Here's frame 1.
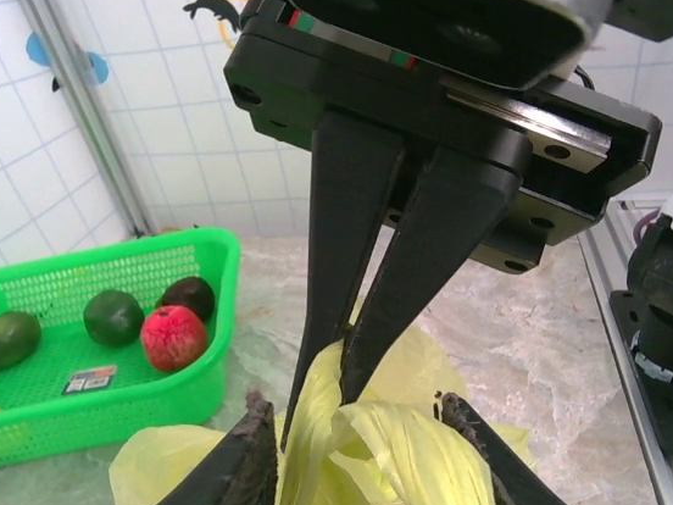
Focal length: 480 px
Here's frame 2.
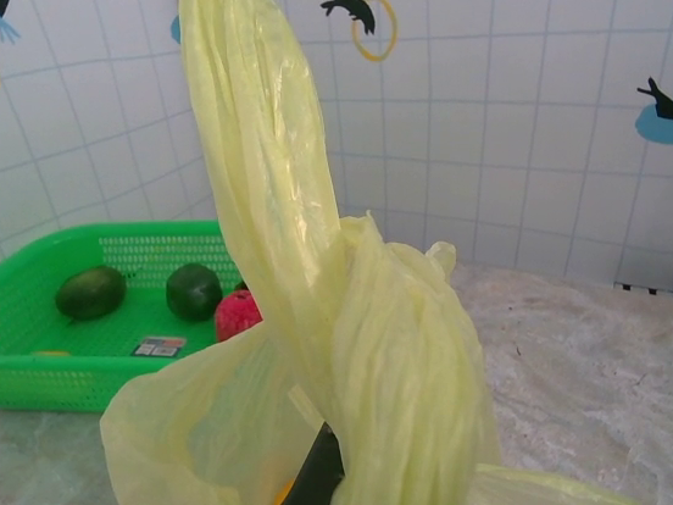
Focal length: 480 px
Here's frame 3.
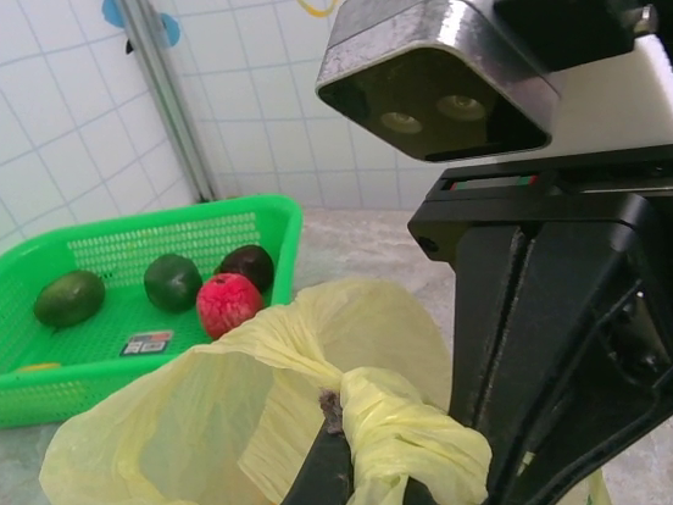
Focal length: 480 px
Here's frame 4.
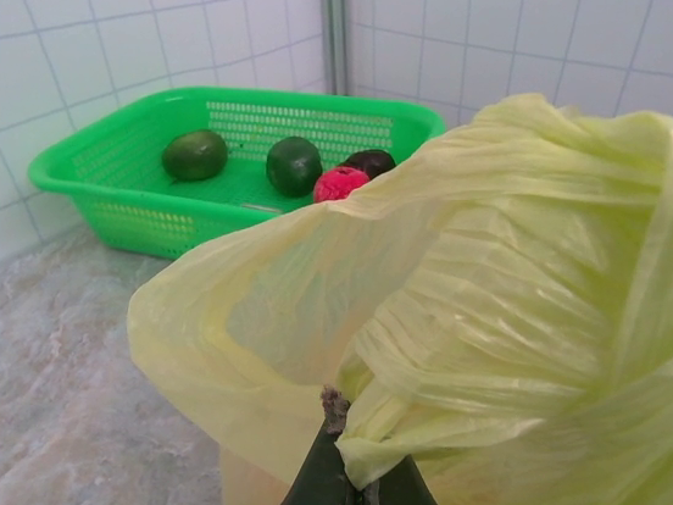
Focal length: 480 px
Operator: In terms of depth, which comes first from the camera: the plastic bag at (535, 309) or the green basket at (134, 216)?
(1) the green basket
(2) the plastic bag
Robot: (2)
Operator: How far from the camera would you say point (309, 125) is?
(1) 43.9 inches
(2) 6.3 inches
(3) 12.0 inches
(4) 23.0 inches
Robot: (4)
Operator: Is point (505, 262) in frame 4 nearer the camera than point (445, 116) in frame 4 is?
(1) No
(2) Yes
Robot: (2)
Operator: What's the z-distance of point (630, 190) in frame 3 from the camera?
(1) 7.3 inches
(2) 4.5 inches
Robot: (2)
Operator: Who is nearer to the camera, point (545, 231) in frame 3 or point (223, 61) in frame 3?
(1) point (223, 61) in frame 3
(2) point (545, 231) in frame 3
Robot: (2)
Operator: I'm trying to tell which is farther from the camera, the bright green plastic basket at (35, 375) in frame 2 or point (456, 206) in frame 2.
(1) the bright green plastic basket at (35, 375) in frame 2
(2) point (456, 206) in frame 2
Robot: (2)
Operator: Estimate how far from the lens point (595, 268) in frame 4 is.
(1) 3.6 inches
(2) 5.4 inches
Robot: (1)
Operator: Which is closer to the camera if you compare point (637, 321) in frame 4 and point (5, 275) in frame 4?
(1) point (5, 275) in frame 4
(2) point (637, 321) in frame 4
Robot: (2)
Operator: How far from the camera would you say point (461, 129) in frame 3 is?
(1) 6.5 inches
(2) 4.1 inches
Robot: (2)
